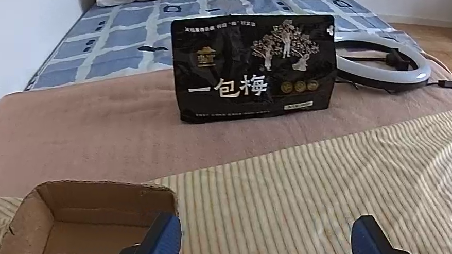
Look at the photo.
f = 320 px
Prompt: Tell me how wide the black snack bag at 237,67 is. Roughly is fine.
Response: 15 cm wide.

